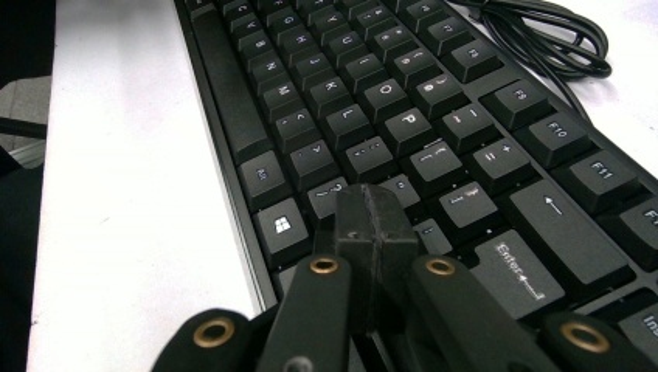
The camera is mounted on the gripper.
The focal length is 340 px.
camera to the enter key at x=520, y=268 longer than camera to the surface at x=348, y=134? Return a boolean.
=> false
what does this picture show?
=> a black gripper held over the keys of a black keyboard on a white surface.
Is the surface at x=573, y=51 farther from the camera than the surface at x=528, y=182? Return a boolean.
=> true
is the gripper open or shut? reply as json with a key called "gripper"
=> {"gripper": "shut"}
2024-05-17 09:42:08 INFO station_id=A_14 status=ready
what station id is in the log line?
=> it's A_14
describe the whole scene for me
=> a black keyboard lies at an angle on a white surface, with a bundled black cable behind it at the top right. a black gripper with brass-coloured rings at its joints reaches in from the bottom, over the keys near enter. the left edge of the view is mostly dark, beyond the edge of the white surface.
